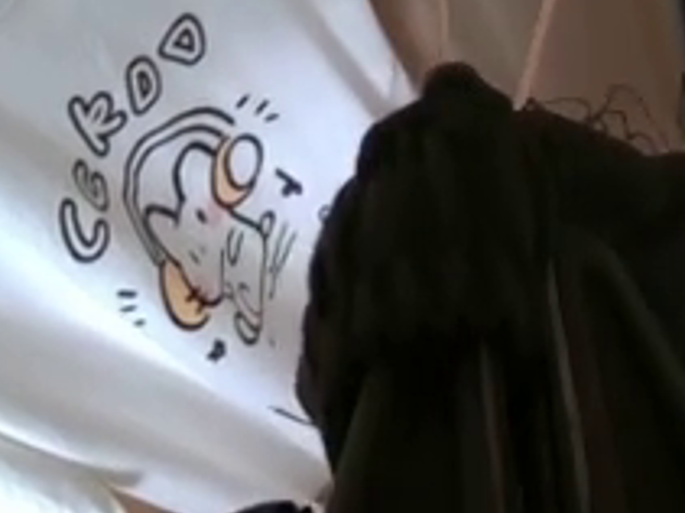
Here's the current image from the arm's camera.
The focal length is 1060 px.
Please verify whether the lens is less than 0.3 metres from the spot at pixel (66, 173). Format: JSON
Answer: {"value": false}
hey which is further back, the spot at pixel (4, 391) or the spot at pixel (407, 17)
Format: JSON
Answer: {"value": "spot at pixel (407, 17)"}
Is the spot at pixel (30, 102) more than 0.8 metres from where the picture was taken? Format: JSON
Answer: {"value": false}
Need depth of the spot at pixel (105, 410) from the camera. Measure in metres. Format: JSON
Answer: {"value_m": 0.685}
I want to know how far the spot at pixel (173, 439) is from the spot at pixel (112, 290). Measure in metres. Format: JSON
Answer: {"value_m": 0.138}
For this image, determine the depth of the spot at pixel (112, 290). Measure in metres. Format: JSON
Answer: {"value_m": 0.658}
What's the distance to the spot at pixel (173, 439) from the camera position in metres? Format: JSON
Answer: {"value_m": 0.743}
